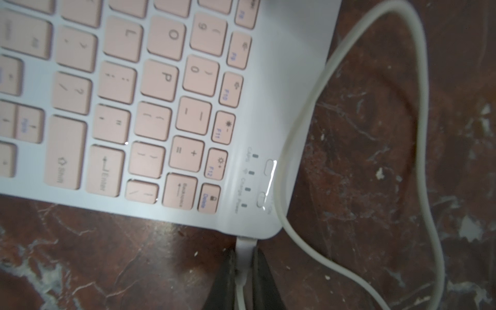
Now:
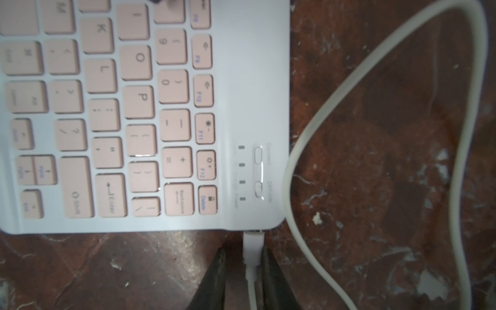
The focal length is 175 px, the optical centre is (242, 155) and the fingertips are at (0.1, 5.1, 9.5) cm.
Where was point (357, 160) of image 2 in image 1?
[416, 116]
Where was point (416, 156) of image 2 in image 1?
[465, 111]
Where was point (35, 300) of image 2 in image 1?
[94, 280]
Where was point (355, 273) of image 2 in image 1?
[409, 223]
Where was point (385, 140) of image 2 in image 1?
[441, 96]
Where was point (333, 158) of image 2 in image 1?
[396, 114]
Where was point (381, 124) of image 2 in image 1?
[438, 82]
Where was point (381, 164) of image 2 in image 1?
[436, 119]
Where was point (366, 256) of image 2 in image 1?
[420, 207]
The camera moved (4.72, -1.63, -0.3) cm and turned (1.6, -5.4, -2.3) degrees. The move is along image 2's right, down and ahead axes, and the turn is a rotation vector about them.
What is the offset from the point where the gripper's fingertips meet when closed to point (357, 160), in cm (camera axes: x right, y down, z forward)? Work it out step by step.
Same point in image 1: (416, 116)
Lens distortion: small
Without the rotation = (416, 116) rotated by (-1.6, 5.4, 2.3) degrees = (453, 125)
Shift in x = 453 - 357 = 96 px
Pixels from centre = 453 - 242 = 211 px
Depth = (focal length * move right - pixels from centre * move ahead) / shift = (175 * 4.72 - 211 * (-0.3)) / 96 = (826 - (-63.3)) / 96 = 889.3 / 96 = 9.3 cm
Right of the camera = (x - centre x) * depth / focal length = (357 - 242) * 9.3 / 175 = 6.1 cm
Down from the camera = (y - centre y) * depth / focal length = (160 - 155) * 9.3 / 175 = 0.3 cm
Offset = (right, down, depth) - fingertips = (6.1, 0.3, 9.3) - (0.1, 5.1, 9.5) = (6.0, -4.8, -0.2) cm
Between the fingers? no
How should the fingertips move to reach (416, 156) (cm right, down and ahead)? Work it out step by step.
Same point in image 1: (465, 111)
Lens distortion: small
Without the rotation = (465, 111) rotated by (-1.6, 5.4, 2.3) degrees = (514, 121)
Shift in x = 514 - 416 = 98 px
Pixels from centre = 514 - 242 = 272 px
Depth = (focal length * move right - pixels from centre * move ahead) / shift = (175 * 4.72 - 272 * (-0.3)) / 98 = (826 - (-81.6)) / 98 = 907.6 / 98 = 9.3 cm
Right of the camera = (x - centre x) * depth / focal length = (416 - 242) * 9.3 / 175 = 9.2 cm
Down from the camera = (y - centre y) * depth / focal length = (156 - 155) * 9.3 / 175 = 0.1 cm
Offset = (right, down, depth) - fingertips = (9.2, 0.1, 9.3) - (0.1, 5.1, 9.5) = (9.1, -5.0, -0.2) cm
Between the fingers? no
